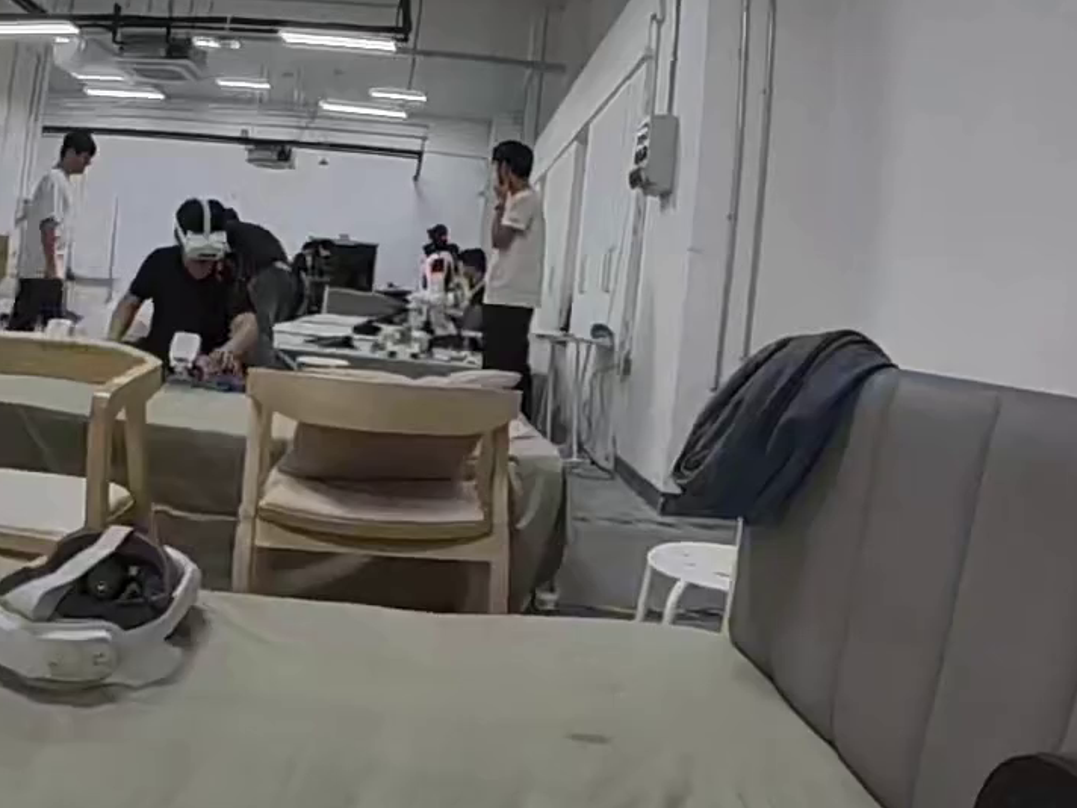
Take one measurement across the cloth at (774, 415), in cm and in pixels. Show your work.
Actual size ≈ 25.1 cm
Endpoints: (701, 514), (839, 330)
Size in the image = sqrt((839 - 701)^2 + (514 - 330)^2) = 230 px
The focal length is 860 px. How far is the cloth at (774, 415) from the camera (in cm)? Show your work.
Depth = focal length * actual size / size in the image = 860 * 25.1 / 230 = 93.9 cm
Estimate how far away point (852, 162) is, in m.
3.466
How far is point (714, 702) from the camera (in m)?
0.860
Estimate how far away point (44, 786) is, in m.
0.553
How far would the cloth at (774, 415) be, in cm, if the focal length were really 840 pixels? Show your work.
Depth = focal length * actual size / size in the image = 840 * 25.1 / 230 = 91.7 cm
